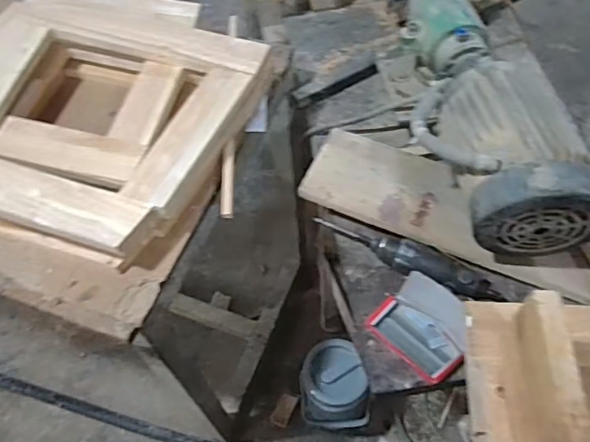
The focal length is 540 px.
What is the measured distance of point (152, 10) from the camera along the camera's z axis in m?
1.009

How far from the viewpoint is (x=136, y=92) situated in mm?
899

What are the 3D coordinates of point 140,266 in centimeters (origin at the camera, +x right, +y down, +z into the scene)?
(-22.7, 6.8, 78.9)

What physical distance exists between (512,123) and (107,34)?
673mm

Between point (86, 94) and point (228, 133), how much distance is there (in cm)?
34.6

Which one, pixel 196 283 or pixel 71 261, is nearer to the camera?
pixel 71 261

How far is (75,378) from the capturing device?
1.561 m

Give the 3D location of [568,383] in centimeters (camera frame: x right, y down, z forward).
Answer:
(18.8, 11.2, 36.9)

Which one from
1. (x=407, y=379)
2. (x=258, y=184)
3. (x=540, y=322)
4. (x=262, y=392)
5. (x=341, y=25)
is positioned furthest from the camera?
(x=258, y=184)

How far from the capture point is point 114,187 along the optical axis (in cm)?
78.1

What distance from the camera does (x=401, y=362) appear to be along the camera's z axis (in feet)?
2.557

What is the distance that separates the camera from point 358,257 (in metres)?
0.875

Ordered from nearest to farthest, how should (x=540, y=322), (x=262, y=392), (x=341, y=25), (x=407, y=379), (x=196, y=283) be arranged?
(x=540, y=322) → (x=407, y=379) → (x=341, y=25) → (x=262, y=392) → (x=196, y=283)

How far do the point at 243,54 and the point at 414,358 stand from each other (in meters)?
0.561

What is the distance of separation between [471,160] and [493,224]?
0.301 feet

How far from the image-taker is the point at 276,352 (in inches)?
59.53

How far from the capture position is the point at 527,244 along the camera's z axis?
2.480ft

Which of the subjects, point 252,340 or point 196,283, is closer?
point 252,340

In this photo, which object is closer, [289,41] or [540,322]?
[540,322]

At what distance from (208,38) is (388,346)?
1.963 feet

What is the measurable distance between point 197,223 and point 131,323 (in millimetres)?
184

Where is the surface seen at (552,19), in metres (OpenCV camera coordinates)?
(1.094, -0.859, 2.279)

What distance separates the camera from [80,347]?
5.271 ft
